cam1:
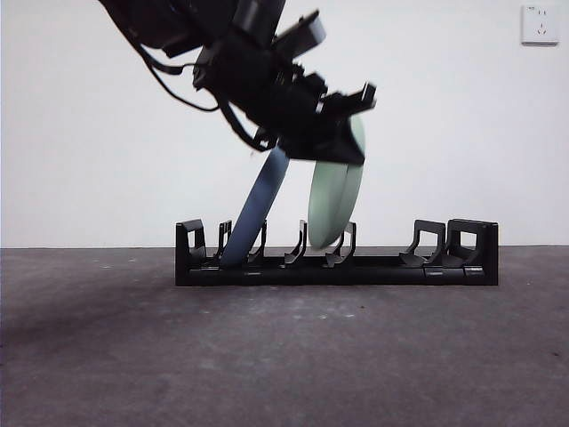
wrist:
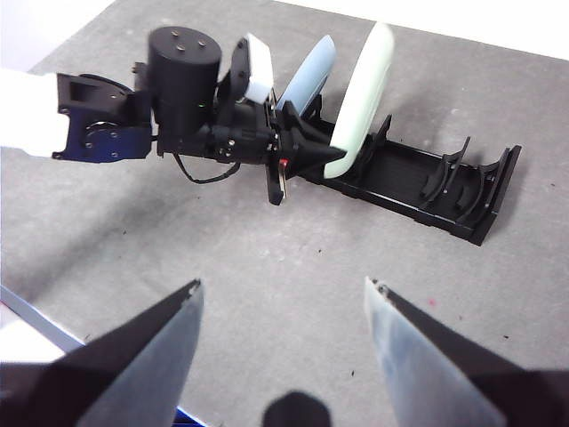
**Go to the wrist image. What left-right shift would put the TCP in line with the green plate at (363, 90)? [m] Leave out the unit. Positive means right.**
+0.078

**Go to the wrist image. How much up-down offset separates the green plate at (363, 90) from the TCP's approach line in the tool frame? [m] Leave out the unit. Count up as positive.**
+0.039

